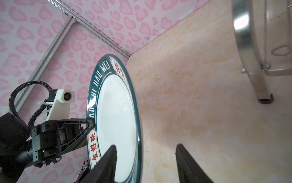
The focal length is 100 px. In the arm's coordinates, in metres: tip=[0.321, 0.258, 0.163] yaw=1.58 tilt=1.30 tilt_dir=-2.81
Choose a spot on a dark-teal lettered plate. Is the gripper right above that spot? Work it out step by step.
Dark-teal lettered plate: at (116, 119)
Spot straight below the gripper: (212, 163)
Error right in the image: about -0.057 m
Error up in the image: about 0.049 m
Image right, in the arm's axes = (cos(yaw), sin(yaw)) = (cos(1.58), sin(1.58)) = (-0.009, 1.000)
Image up, in the arm's axes = (-sin(yaw), cos(yaw)) = (-1.000, -0.009)
Move = error right * image right + error up * image up = -0.057 * (-0.009, 1.000) + 0.049 * (-1.000, -0.009) = (-0.048, -0.057) m
Goal = tip + move = (0.321, 0.258) + (-0.048, -0.057) = (0.273, 0.201) m
Distance to move = sqrt((-0.048)^2 + (-0.057)^2) = 0.075 m
Lined up (within 0.02 m)? 0.075 >= 0.02, so no
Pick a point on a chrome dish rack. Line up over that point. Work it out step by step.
Chrome dish rack: at (246, 47)
Spot straight below the gripper: (212, 163)
Error right in the image: about 0.106 m
Error up in the image: about 0.069 m
Image right, in the arm's axes = (cos(yaw), sin(yaw)) = (cos(1.58), sin(1.58)) = (-0.009, 1.000)
Image up, in the arm's axes = (-sin(yaw), cos(yaw)) = (-1.000, -0.009)
Move = error right * image right + error up * image up = 0.106 * (-0.009, 1.000) + 0.069 * (-1.000, -0.009) = (-0.070, 0.105) m
Goal = tip + move = (0.321, 0.258) + (-0.070, 0.105) = (0.251, 0.363) m
Distance to move = sqrt((-0.070)^2 + 0.105^2) = 0.126 m
Lined up before moving (within 0.02 m)? 0.126 >= 0.02, so no
